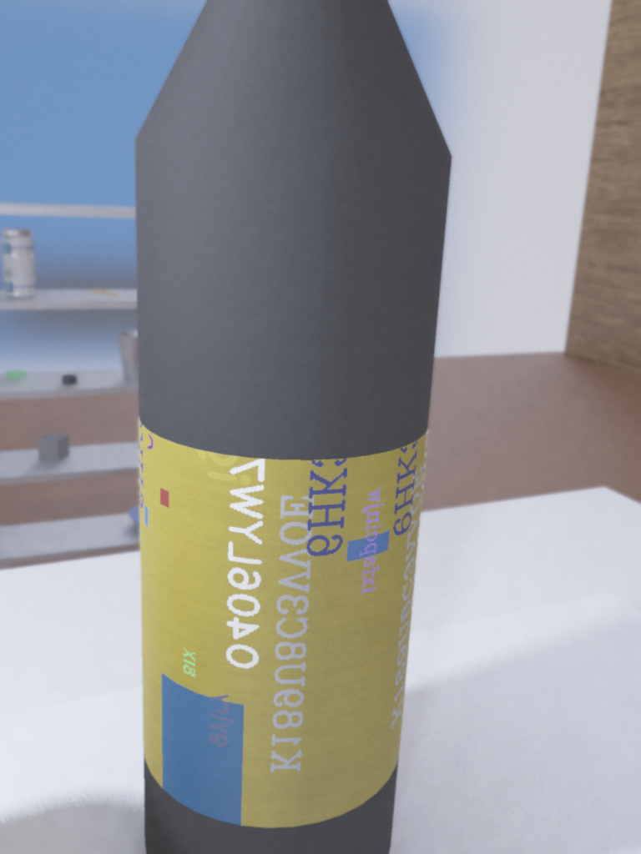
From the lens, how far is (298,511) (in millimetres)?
215

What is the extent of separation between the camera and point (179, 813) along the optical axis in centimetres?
25.2

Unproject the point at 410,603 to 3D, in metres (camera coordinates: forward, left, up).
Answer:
(0.255, -0.028, -0.055)

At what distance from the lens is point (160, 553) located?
0.767ft

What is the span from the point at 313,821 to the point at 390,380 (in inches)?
5.32

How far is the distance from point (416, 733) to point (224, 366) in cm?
21.7

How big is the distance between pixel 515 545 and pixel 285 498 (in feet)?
1.202

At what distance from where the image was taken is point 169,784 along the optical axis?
0.829ft

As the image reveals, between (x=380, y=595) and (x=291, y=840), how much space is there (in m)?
0.080

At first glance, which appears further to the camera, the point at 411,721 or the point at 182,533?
the point at 411,721

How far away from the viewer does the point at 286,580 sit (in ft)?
0.723

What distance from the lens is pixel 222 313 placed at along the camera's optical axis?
203 millimetres

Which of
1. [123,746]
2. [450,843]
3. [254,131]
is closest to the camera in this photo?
[254,131]

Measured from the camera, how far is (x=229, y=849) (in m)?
0.247

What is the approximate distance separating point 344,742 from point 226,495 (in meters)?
0.086

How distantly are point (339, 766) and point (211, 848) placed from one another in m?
0.048

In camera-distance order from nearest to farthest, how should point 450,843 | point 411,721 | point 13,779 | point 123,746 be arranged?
point 450,843 < point 13,779 < point 123,746 < point 411,721

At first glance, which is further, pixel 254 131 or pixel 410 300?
pixel 410 300

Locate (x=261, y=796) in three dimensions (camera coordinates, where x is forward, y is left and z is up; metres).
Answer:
(0.240, 0.017, -0.108)

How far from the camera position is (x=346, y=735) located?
9.50 inches

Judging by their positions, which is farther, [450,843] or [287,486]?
[450,843]

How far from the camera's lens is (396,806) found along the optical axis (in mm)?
310

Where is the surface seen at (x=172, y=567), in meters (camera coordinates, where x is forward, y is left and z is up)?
(0.231, 0.042, -0.040)
